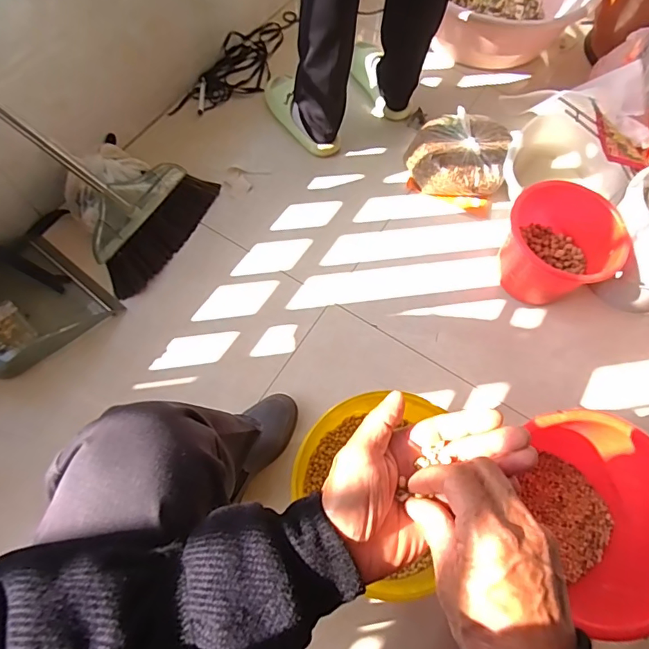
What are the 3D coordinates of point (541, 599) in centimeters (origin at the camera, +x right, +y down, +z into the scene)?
(11.7, 14.9, 24.6)

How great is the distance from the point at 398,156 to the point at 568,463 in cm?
76.8

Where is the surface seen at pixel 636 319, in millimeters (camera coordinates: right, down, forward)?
(678, -10, 984)

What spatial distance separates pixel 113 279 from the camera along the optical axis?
915 millimetres

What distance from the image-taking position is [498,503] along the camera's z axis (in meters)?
0.275

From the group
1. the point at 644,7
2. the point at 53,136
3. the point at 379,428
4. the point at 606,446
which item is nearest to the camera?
the point at 379,428

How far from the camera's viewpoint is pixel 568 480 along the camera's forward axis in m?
0.777

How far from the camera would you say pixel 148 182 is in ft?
3.137

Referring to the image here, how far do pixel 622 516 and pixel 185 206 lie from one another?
3.201 ft

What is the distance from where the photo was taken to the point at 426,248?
1.040 meters

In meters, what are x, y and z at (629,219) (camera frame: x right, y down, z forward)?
(0.572, -0.197, 0.852)

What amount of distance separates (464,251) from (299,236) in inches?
14.65

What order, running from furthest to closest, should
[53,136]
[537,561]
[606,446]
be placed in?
1. [53,136]
2. [606,446]
3. [537,561]

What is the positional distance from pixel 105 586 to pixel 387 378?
68.9 cm

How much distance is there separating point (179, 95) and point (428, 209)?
25.85 inches

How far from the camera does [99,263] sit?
90.6 cm

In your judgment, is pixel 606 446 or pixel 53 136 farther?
pixel 53 136

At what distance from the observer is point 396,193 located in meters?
1.090

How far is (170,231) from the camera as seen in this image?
38.24 inches

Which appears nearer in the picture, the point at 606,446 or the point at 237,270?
the point at 606,446

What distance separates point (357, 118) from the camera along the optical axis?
117.0cm

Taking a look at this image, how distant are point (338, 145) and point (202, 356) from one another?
1.923 feet

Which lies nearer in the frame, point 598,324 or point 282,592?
point 282,592
